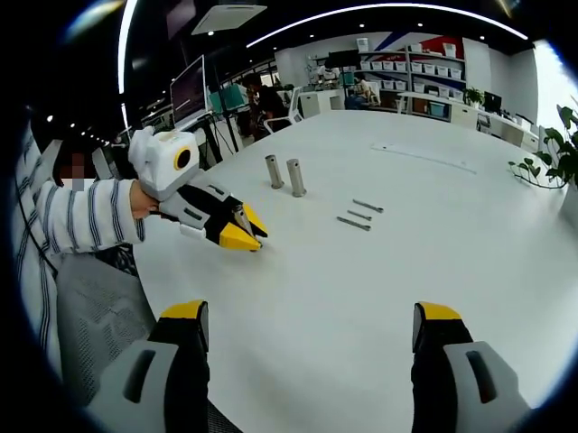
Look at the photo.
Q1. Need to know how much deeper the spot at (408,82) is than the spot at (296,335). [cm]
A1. about 309.8 cm

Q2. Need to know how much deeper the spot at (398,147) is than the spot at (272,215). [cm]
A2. about 13.1 cm

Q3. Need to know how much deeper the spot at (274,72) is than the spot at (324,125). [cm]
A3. about 399.1 cm

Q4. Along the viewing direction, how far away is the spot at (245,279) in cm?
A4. about 21.7 cm

